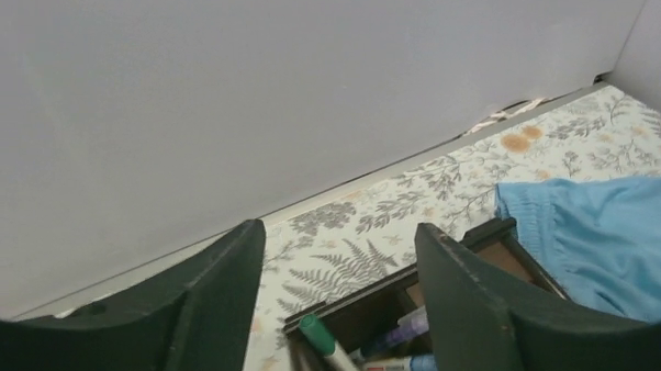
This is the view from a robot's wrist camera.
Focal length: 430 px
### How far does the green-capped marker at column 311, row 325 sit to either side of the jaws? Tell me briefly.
Around 1.8 cm to the left.

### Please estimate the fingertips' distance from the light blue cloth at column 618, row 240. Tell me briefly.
About 41.8 cm.

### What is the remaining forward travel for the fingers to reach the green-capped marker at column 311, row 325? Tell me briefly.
The green-capped marker at column 311, row 325: 1.9 cm.

